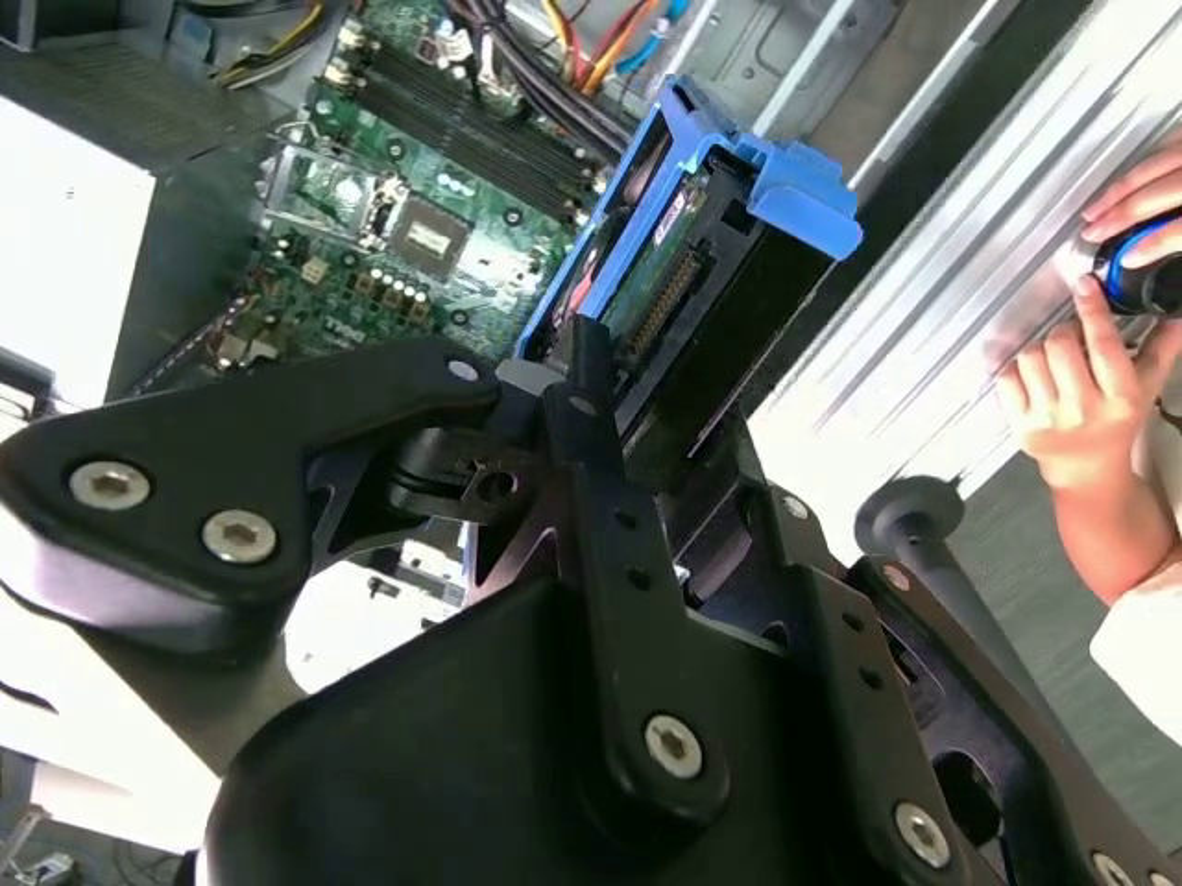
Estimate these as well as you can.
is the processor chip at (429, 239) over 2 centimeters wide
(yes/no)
Yes

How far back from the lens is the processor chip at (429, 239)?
0.437 meters

